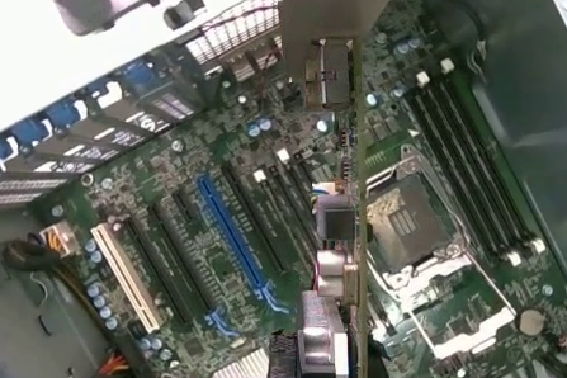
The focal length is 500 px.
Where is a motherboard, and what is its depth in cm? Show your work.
Position in the image: (195, 231)
Opposite edges: (122, 331), (503, 158)
Span in pixels = √((503 - 122)² + (331 - 158)²) = 418 px
Physical span ≈ 31.2 cm
Depth = focal length · physical span / span in pixels = 500 · 31.2 / 418 = 37.3 cm
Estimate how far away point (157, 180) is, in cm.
36.8
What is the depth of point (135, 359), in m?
0.355
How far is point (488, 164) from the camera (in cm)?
37.0
